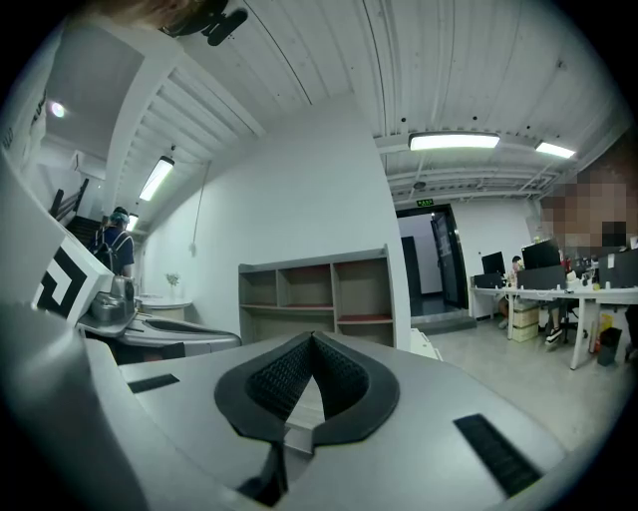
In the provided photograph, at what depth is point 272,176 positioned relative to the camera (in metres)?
1.067

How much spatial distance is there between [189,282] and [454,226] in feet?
15.229

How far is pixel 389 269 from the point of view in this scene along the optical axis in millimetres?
600

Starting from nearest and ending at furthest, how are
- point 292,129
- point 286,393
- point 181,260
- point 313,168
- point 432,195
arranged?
point 286,393 < point 313,168 < point 292,129 < point 181,260 < point 432,195

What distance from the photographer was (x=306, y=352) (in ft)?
0.309

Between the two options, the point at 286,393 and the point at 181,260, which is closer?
the point at 286,393

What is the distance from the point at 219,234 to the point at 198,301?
0.696m

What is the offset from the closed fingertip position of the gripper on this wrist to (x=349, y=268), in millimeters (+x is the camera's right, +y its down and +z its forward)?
(175, 16, 663)

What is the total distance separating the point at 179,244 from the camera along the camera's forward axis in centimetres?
152.0

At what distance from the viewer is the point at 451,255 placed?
8.854 ft

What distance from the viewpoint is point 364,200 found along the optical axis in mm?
796

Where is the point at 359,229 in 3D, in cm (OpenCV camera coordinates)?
(22.7, -14.3, 78.3)

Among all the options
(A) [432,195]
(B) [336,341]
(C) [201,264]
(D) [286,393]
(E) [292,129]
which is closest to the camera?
(D) [286,393]

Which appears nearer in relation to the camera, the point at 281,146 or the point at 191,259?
the point at 281,146

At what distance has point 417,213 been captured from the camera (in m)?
2.939

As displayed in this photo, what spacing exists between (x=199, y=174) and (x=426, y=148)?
2797 millimetres

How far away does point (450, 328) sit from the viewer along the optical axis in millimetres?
2161

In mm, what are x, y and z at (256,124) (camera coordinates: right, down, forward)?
(-564, -1232, 1091)

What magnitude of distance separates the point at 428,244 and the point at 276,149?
13.399ft

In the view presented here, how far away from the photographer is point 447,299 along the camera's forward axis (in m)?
2.854

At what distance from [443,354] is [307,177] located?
8.693 feet

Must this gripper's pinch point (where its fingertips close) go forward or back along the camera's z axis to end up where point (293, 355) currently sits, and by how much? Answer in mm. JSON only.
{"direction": "back", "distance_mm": 25}

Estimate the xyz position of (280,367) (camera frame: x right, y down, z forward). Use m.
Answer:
(-0.020, 0.060, 0.069)

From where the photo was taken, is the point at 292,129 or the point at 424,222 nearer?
the point at 292,129

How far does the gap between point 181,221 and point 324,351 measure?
7.947ft

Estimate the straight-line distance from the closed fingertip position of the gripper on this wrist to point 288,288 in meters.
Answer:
0.781

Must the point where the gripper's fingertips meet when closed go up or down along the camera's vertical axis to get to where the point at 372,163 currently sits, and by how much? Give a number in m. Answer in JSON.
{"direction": "up", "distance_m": 0.621}
